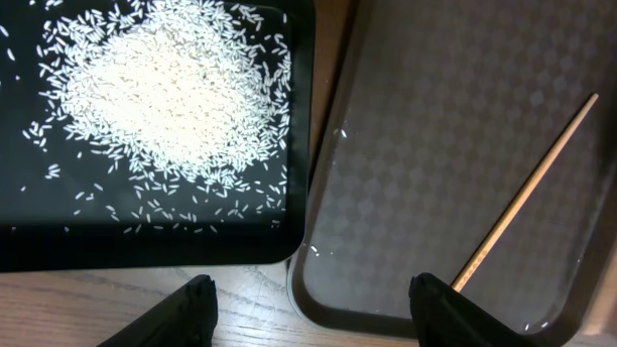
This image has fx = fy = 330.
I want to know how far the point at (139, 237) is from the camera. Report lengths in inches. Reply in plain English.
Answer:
Somewhere near 9.4 inches.
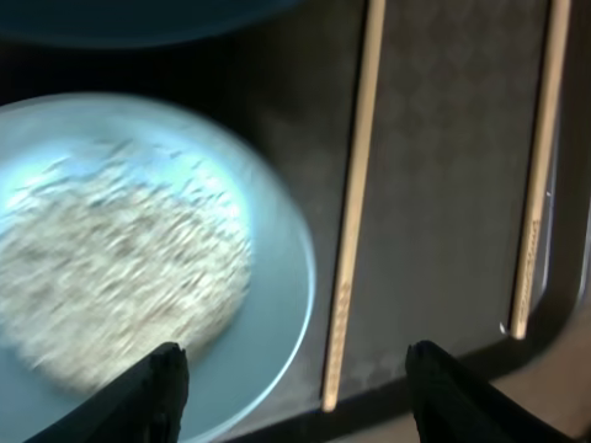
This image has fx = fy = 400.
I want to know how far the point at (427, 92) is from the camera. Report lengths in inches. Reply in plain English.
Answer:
Somewhere near 6.8 inches.
